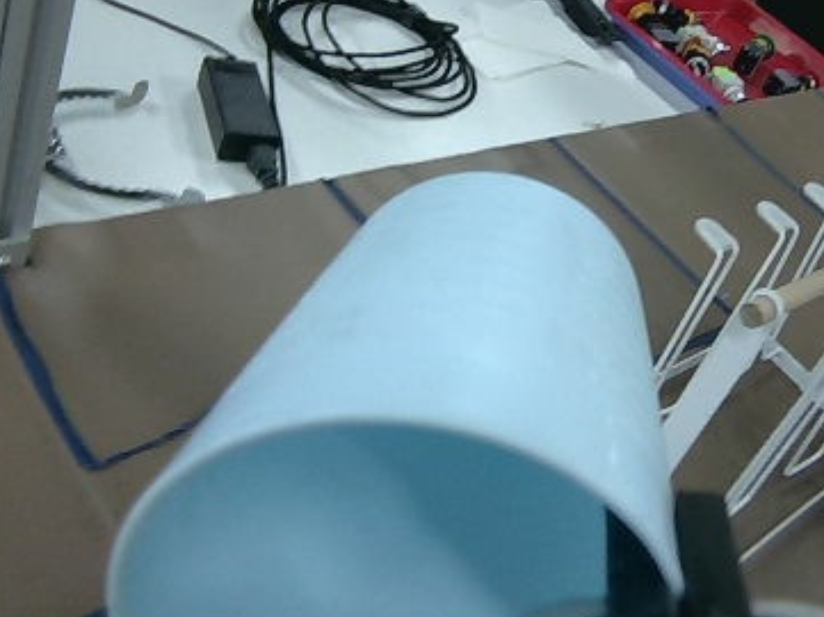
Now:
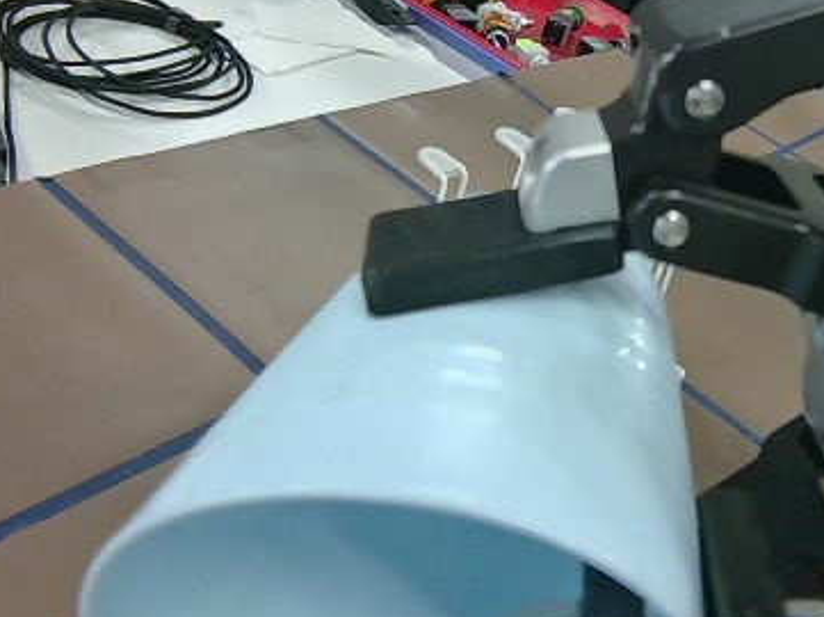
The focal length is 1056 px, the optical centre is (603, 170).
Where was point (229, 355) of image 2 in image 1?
hidden
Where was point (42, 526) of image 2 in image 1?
hidden
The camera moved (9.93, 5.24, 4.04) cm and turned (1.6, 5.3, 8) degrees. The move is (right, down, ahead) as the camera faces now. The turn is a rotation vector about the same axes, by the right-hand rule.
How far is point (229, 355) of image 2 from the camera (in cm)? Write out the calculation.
Same point in image 1: hidden, so can't triangulate
Depth by eye ≈ 59.1 cm
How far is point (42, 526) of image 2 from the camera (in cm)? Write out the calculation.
Same point in image 1: hidden, so can't triangulate
Depth by eye ≈ 46.5 cm
